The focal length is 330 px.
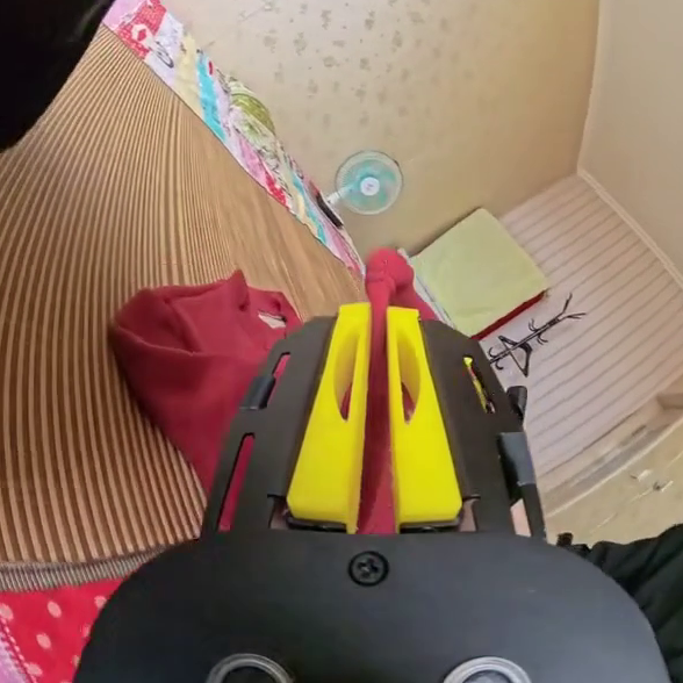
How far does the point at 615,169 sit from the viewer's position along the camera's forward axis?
261.0 centimetres

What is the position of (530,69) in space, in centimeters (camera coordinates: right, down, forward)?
(155.4, -232.0, 185.6)

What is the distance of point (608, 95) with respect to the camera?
1990 millimetres

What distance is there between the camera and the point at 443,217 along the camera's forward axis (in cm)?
327.6

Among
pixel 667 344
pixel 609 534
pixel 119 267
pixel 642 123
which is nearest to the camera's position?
pixel 119 267

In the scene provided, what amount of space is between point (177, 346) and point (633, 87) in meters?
3.92

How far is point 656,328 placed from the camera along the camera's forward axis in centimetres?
260.1

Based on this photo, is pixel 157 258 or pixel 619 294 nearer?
pixel 157 258

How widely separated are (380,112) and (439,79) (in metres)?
0.53

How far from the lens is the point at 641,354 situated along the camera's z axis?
2645 millimetres

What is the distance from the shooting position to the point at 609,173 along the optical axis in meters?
2.76

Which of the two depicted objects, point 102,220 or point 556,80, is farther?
point 556,80

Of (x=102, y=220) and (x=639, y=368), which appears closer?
(x=102, y=220)

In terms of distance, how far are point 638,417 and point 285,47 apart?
448.6 centimetres

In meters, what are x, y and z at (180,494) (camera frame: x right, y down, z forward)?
(-0.149, 0.139, 0.265)

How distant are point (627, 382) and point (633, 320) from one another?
73.5cm

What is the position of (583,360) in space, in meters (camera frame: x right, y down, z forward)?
(2.605, 0.261, 2.928)

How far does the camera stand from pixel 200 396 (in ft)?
1.03

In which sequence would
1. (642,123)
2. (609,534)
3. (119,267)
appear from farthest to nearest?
1. (642,123)
2. (609,534)
3. (119,267)

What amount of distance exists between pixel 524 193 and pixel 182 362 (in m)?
4.31

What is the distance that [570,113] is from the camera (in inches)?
93.68

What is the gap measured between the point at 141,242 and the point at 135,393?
0.772 ft

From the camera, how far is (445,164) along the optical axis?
2633 mm
